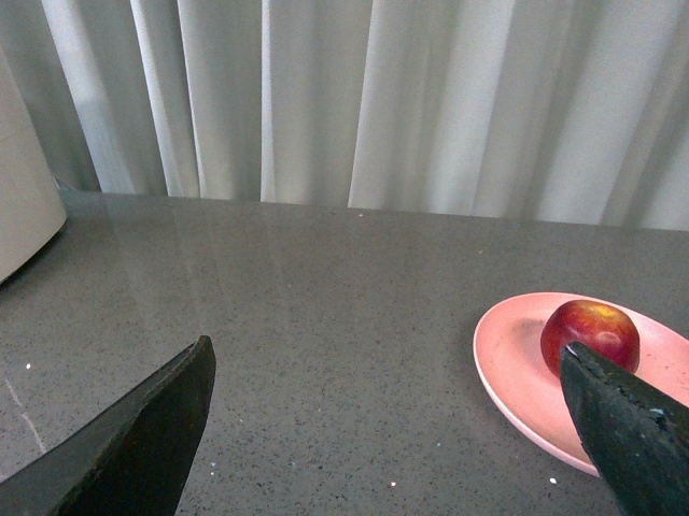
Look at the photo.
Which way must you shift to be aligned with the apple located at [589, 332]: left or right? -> Right.
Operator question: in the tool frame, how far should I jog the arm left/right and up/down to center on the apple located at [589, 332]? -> Right 20.7 centimetres, down 16.9 centimetres.
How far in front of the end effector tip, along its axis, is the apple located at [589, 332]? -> 21.6 centimetres.
